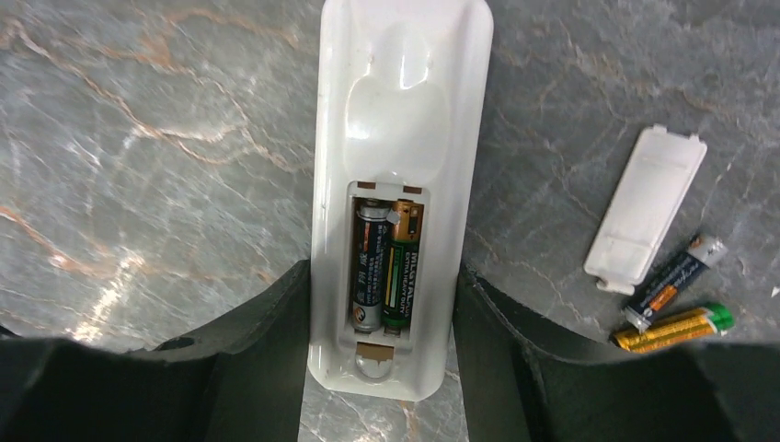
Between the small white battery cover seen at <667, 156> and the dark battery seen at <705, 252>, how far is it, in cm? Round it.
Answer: My estimate is 4 centimetres.
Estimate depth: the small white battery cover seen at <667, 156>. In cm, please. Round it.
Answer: 14 centimetres from the camera.
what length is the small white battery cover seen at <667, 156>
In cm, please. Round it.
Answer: Around 6 centimetres long.
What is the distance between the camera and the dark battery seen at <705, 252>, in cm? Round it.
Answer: Depth: 14 centimetres.
